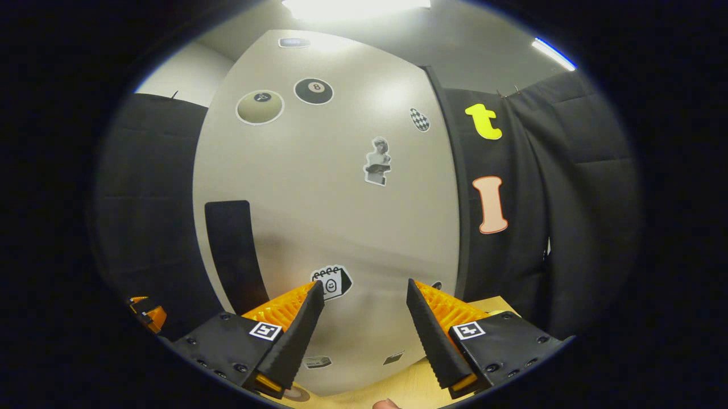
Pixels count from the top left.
What's the z-distance of the spot at pixel (210, 176) from the camera? [inches] Leave out the unit.
=> 3.8
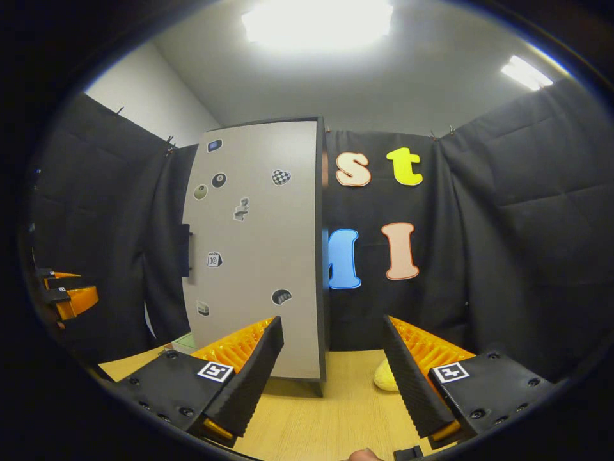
What's the z-distance of the spot at pixel (442, 218) from the camera? [inches] Leave out the unit.
=> 34.4
